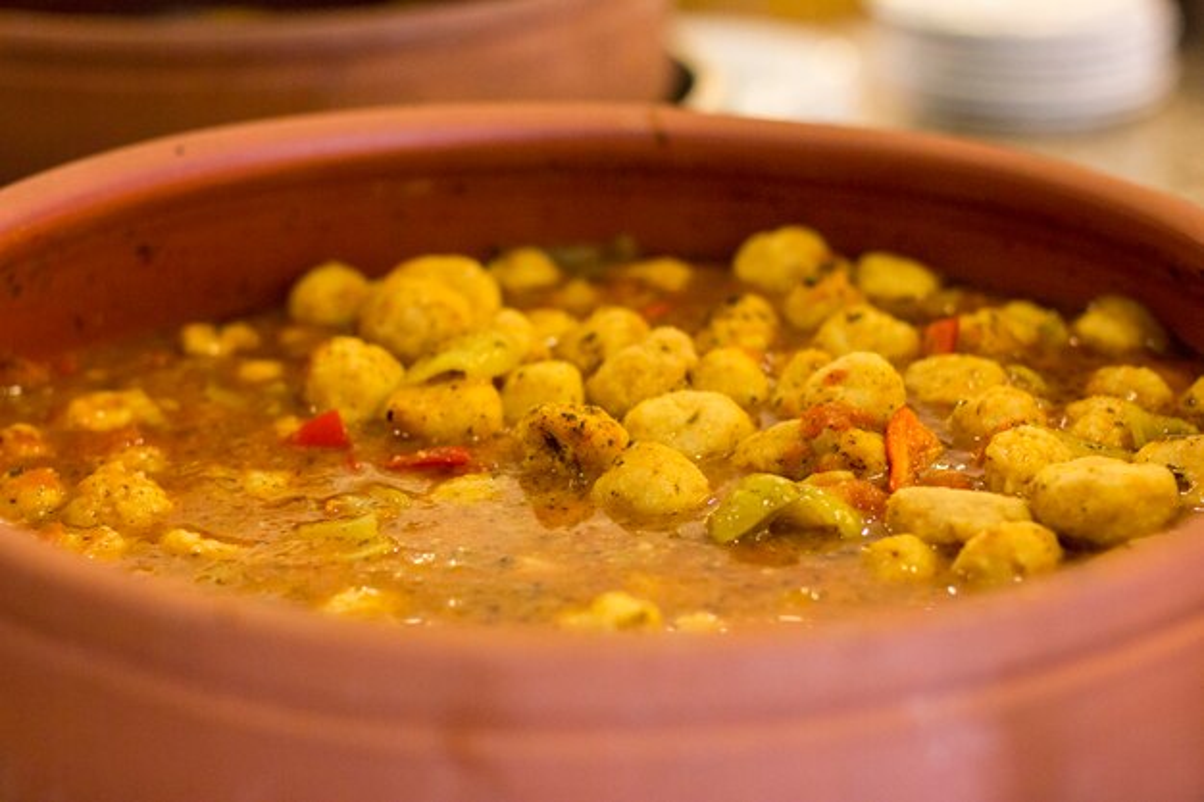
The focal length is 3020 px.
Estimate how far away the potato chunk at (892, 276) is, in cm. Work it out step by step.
Edge pixels: (855, 279), (939, 280)
Physical span ~ 2.6 cm
Apparent span = sqrt((939 - 855)**2 + (280 - 279)**2) = 84 px
Depth = focal length * physical span / apparent span = 3020 * 2.6 / 84 = 93.5 cm
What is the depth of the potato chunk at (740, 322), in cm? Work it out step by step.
Edge pixels: (701, 334), (777, 333)
Physical span ~ 2.2 cm
Apparent span = sqrt((777 - 701)**2 + (334 - 333)**2) = 76 px
Depth = focal length * physical span / apparent span = 3020 * 2.2 / 76 = 87.4 cm
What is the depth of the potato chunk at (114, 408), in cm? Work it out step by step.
Edge pixels: (64, 418), (159, 407)
Physical span ~ 2.7 cm
Apparent span = sqrt((159 - 64)**2 + (418 - 407)**2) = 96 px
Depth = focal length * physical span / apparent span = 3020 * 2.7 / 96 = 84.9 cm
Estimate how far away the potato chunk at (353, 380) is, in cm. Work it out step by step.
Edge pixels: (310, 354), (397, 387)
Physical span ~ 2.6 cm
Apparent span = sqrt((397 - 310)**2 + (387 - 354)**2) = 93 px
Depth = focal length * physical span / apparent span = 3020 * 2.6 / 93 = 84.4 cm
